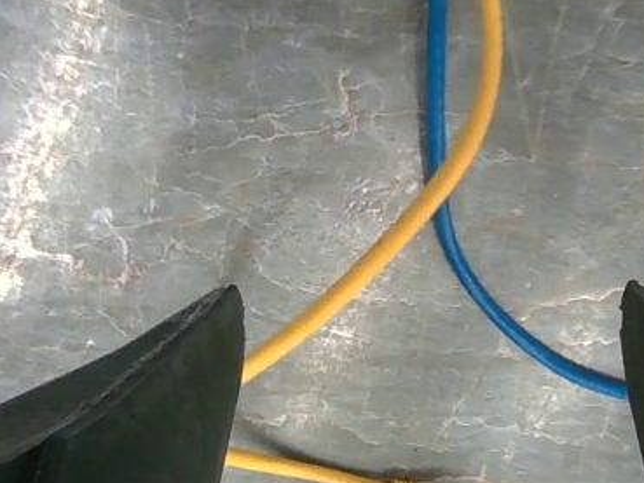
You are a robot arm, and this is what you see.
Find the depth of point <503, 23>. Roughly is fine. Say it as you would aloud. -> Two hundred forty-five millimetres.
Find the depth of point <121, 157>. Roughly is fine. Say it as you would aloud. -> Two hundred forty-six millimetres.
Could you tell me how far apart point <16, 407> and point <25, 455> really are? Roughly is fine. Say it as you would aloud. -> Twenty millimetres.
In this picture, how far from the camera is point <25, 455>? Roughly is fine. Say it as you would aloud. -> Seventy-eight millimetres.
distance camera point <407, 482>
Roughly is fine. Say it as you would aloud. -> Three hundred ten millimetres.
